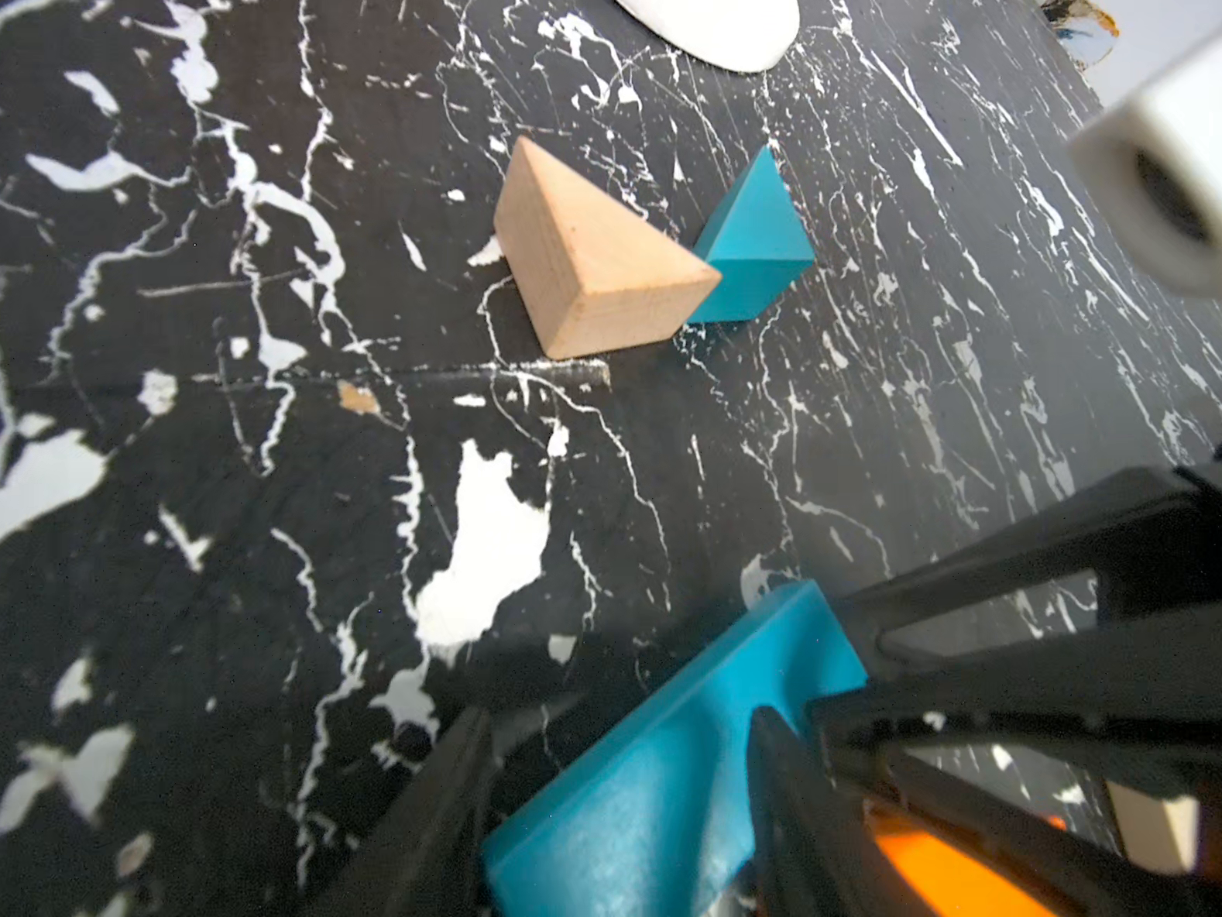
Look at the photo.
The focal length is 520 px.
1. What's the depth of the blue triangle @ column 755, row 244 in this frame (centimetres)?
13.9
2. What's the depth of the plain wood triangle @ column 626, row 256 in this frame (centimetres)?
11.8
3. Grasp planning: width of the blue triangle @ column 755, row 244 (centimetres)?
3.0
